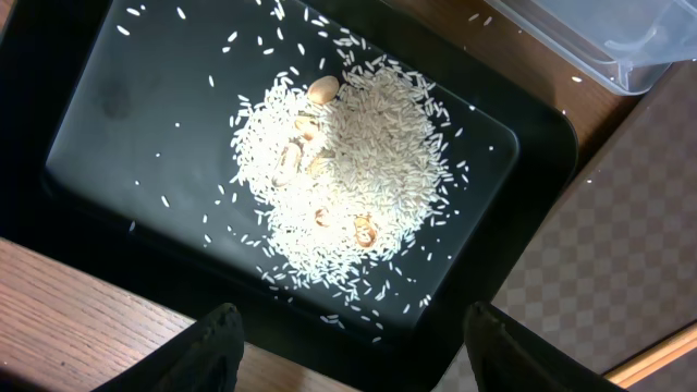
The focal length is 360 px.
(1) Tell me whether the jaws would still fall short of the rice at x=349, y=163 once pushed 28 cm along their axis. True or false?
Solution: false
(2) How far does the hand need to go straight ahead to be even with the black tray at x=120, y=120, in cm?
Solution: 12.8 cm
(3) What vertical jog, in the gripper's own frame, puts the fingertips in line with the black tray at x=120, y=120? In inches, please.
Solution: 0.9 in up
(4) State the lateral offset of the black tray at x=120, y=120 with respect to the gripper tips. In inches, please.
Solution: 5.2 in left
